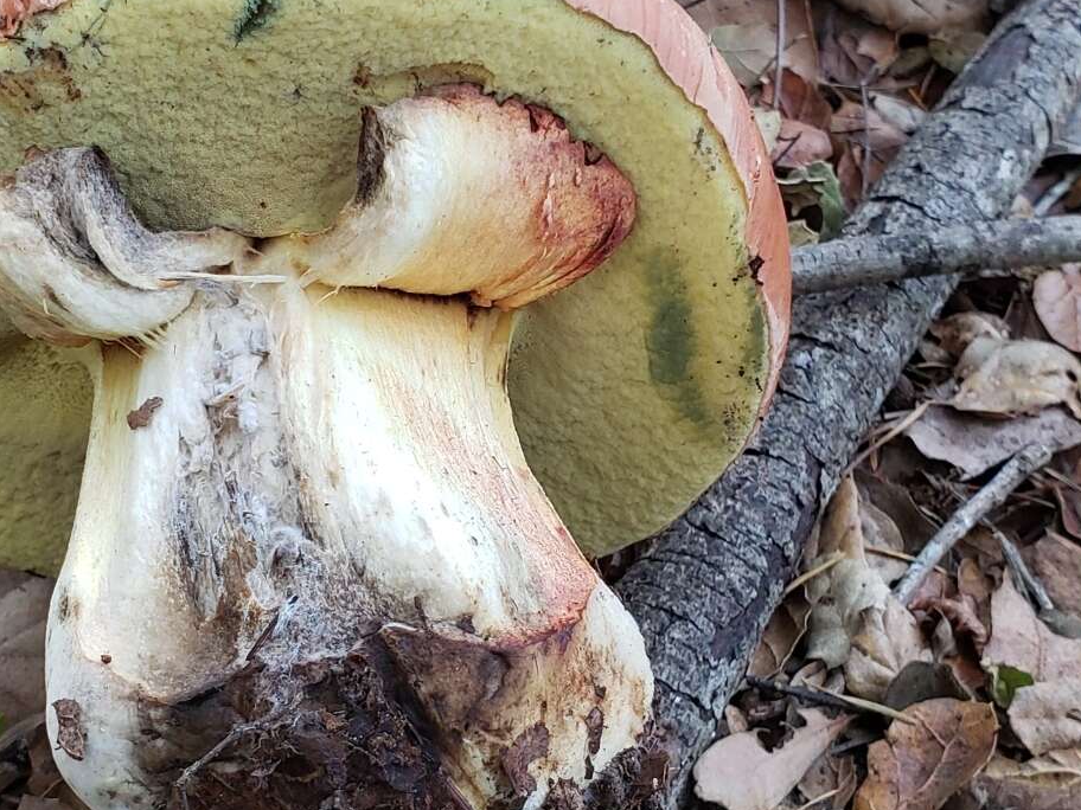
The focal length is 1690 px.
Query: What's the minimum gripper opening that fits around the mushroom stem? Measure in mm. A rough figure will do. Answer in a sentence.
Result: The mushroom stem is approximately 84 mm in width.
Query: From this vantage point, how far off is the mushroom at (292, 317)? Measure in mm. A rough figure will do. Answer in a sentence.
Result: The distance between the lens and the mushroom at (292, 317) is 248 mm.
